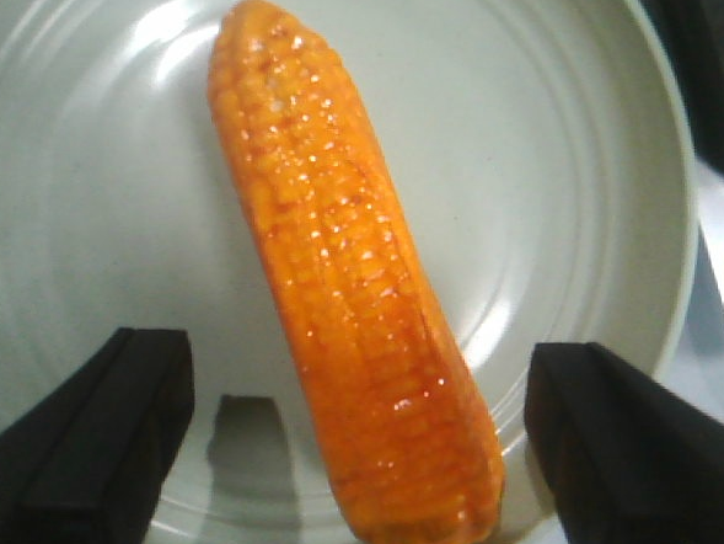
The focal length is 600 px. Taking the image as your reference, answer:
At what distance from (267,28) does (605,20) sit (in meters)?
0.092

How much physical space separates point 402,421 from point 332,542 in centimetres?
5.0

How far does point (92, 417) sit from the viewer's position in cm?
8.4

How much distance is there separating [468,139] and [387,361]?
0.250 ft

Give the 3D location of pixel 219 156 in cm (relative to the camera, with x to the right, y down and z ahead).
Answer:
(-3.9, -3.1, 16.3)

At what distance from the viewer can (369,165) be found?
0.419 ft

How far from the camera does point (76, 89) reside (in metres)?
0.156

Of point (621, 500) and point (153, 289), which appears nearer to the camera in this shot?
point (621, 500)

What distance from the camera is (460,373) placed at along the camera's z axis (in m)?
0.129

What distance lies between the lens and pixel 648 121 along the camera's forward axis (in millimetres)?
158

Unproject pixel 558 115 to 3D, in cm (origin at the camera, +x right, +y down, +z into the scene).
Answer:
(5.6, -4.5, 17.0)

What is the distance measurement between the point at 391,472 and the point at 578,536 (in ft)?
0.150

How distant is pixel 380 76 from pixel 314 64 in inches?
1.77

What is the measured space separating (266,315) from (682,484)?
0.110 metres

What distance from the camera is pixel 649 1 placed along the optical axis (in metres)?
0.164

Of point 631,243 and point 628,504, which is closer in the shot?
point 628,504

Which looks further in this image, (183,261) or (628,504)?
(183,261)

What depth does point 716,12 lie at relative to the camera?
0.478ft

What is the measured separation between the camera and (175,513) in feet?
0.498

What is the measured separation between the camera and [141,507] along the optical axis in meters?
0.085

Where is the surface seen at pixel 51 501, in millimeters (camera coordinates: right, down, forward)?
(-35, 26, 70)
